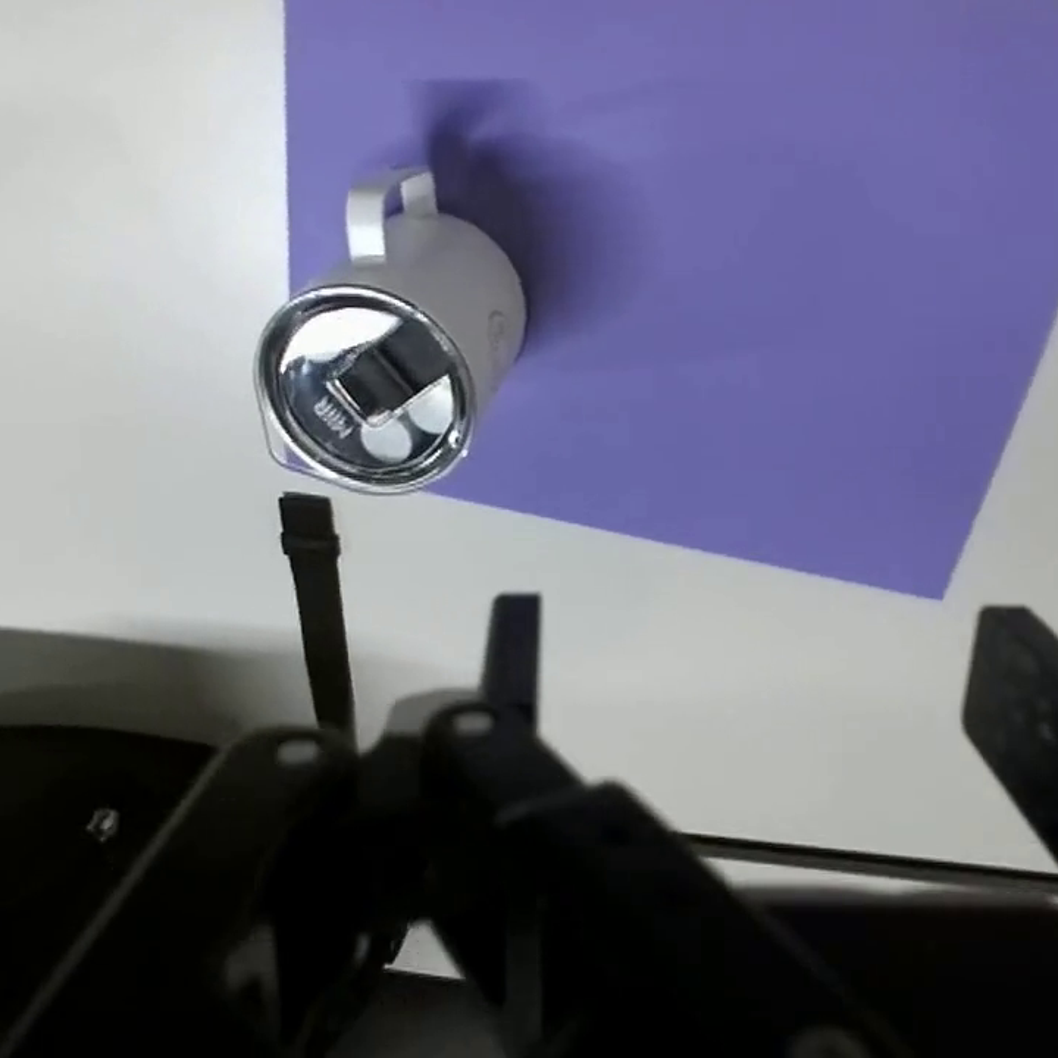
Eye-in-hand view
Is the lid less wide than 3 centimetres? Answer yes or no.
no
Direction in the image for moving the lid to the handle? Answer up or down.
up
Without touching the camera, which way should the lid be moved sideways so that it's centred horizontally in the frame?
right
